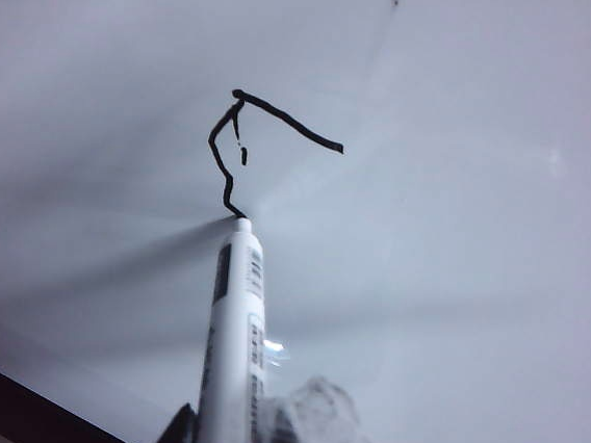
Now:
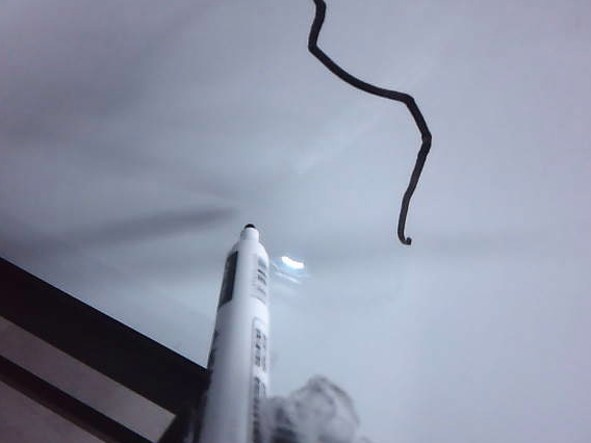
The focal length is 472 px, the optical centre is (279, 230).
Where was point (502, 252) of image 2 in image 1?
[391, 352]
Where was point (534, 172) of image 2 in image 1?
[399, 293]
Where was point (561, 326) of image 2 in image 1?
[450, 412]
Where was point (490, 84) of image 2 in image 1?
[354, 232]
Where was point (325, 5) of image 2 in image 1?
[231, 176]
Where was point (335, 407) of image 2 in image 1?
on the gripper
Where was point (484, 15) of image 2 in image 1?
[340, 188]
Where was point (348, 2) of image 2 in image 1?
[247, 175]
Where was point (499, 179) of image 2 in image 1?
[376, 297]
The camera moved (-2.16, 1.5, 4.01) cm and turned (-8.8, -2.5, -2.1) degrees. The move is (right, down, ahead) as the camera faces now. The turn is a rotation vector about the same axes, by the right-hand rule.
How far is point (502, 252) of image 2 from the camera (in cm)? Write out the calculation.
Match in image 1: (391, 352)
Lens distortion: small
Corrected for the turn = (391, 352) rotated by (8.8, 2.5, 2.1) degrees = (406, 282)
Shift in x = 406 - 502 = -96 px
Pixels from centre = 406 - 279 = 127 px
Depth = (focal length × move right - pixels from centre × move ahead) / shift = (472 × (-2.16) - 127 × 4.01) / (-96) = (-1019.52 - 509.27) / (-96) = -1528.79 / (-96) = 15.9 cm
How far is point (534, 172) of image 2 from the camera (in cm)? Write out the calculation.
Match in image 1: (399, 293)
Lens distortion: small
Corrected for the turn = (399, 293) rotated by (8.8, 2.5, 2.1) degrees = (419, 225)
Shift in x = 419 - 534 = -115 px
Pixels from centre = 419 - 279 = 140 px
Depth = (focal length × move right - pixels from centre × move ahead) / shift = (472 × (-2.16) - 140 × 4.01) / (-115) = (-1019.52 - 561.4) / (-115) = -1580.92 / (-115) = 13.7 cm
